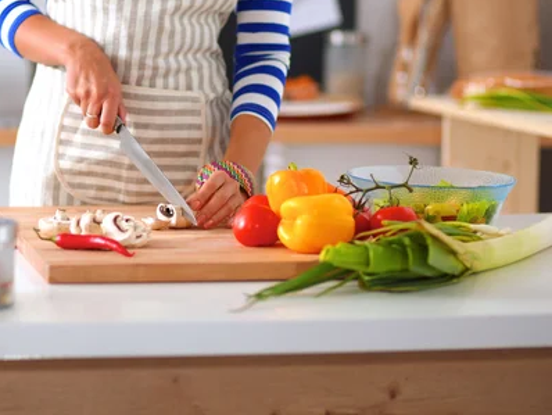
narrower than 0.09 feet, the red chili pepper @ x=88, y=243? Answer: Yes
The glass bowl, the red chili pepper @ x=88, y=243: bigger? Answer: In real life, the glass bowl.
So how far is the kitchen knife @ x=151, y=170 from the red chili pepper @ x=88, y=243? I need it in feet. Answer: ~1 foot
